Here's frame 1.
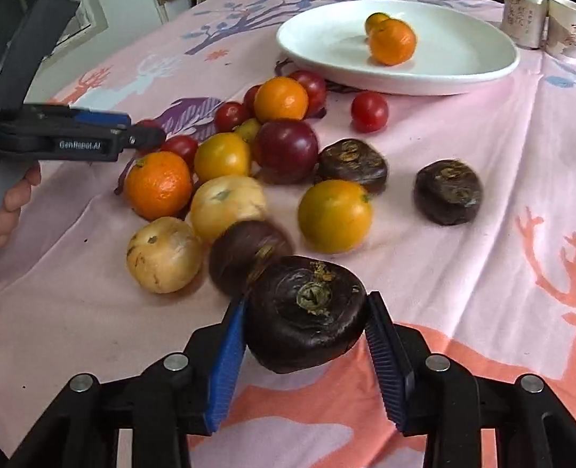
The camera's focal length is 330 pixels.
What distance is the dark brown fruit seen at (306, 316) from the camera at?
10.9 cm
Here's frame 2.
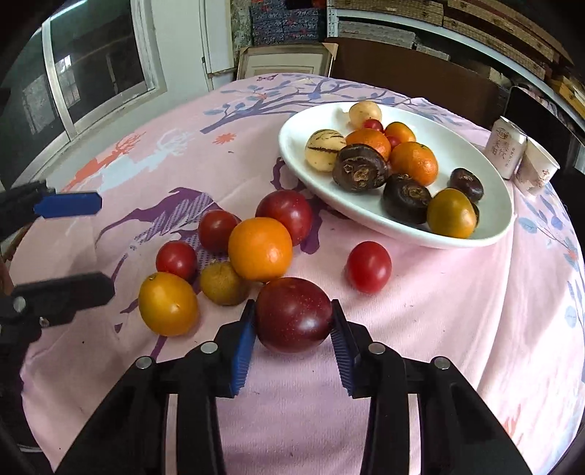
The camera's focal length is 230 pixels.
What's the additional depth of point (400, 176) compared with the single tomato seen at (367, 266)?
3.4 cm
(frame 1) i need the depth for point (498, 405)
6.0 cm
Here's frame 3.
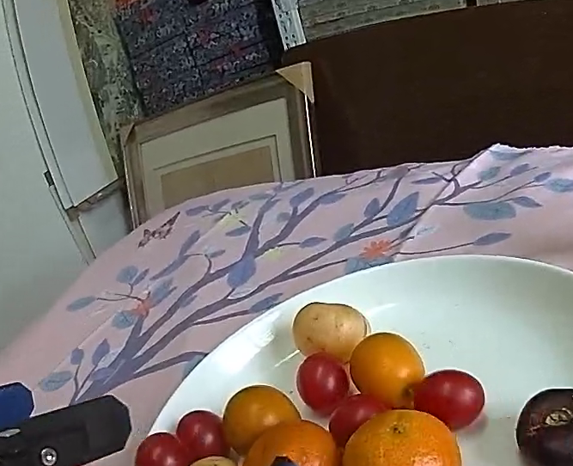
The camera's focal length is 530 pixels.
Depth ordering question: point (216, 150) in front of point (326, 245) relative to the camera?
nope
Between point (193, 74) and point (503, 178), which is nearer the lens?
point (503, 178)
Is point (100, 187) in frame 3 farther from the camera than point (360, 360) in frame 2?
yep
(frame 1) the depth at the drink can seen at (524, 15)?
26.9 cm
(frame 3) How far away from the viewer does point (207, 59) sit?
144.9 cm
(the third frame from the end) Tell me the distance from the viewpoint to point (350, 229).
15.6 cm
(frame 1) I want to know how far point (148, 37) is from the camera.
49.2 cm
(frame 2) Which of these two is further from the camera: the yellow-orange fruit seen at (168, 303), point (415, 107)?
point (415, 107)
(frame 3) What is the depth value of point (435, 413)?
21.7 cm
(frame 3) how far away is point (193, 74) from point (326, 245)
117.4 cm
